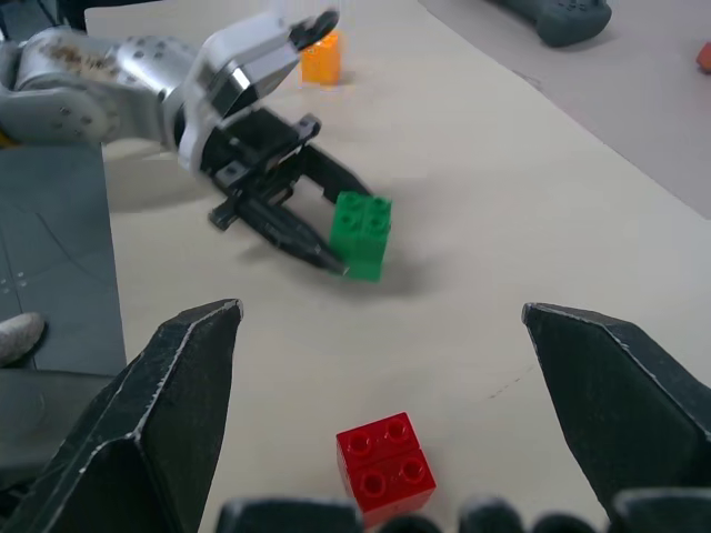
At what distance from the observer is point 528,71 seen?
447 mm

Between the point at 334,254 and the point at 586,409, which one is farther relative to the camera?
the point at 334,254

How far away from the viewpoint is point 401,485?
0.17 meters

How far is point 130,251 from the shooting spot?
285mm

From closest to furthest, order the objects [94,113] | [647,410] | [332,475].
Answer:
[647,410] < [332,475] < [94,113]

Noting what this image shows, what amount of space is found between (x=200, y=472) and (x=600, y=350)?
0.231 feet

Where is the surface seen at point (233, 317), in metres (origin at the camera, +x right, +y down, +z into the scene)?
(-0.025, 0.011, 0.094)

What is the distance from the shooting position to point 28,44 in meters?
0.27

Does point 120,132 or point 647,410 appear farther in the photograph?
point 120,132

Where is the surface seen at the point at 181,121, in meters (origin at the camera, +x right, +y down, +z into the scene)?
(-0.104, -0.089, 0.271)

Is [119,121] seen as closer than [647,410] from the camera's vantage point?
No

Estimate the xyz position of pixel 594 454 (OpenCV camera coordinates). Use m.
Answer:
(0.043, 0.033, 0.076)

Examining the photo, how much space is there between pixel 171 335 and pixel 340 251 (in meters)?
0.17

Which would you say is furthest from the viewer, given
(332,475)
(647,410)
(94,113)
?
(94,113)

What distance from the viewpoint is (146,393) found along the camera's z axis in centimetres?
6.1

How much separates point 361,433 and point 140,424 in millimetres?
135

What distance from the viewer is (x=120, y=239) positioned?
0.964 feet

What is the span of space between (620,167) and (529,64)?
0.581ft

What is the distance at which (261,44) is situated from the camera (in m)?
0.21

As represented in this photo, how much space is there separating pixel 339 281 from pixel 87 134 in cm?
18.2

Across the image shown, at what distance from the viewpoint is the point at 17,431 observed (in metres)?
0.34

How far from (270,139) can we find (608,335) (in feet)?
0.74

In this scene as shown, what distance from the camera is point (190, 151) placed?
253 millimetres
